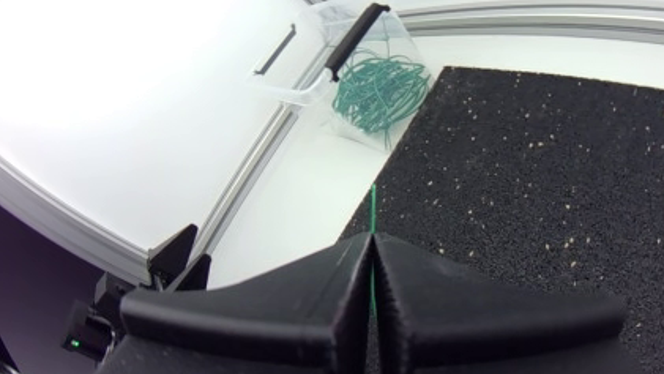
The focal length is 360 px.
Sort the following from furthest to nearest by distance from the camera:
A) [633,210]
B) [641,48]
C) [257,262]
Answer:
[257,262]
[641,48]
[633,210]

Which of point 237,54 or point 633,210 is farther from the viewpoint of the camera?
point 237,54

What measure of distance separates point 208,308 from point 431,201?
0.39 m

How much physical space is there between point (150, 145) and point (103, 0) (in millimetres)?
319

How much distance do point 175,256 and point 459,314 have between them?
1.429 feet

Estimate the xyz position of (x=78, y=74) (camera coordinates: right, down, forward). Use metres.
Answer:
(-0.515, -0.199, 0.557)

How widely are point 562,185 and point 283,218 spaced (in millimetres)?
467

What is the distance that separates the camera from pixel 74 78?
55.5 cm

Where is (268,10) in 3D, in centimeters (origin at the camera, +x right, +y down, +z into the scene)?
(-14.9, -38.5, 71.9)

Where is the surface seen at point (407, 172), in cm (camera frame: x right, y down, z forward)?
(9.8, -1.8, 46.1)

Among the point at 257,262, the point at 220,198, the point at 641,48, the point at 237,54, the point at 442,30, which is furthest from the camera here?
the point at 220,198

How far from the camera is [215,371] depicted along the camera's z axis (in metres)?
0.04

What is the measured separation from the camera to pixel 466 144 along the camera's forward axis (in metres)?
0.41

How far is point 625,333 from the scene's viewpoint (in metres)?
0.20

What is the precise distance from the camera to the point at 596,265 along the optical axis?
242 mm

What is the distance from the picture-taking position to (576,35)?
1.179 ft

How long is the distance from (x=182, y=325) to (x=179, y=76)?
2.418ft

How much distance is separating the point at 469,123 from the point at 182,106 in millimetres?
564

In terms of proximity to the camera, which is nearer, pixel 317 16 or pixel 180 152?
pixel 317 16

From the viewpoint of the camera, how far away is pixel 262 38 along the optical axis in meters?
0.73

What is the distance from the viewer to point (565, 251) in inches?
10.64

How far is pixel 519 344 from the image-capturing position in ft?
0.12

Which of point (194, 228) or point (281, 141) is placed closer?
point (194, 228)
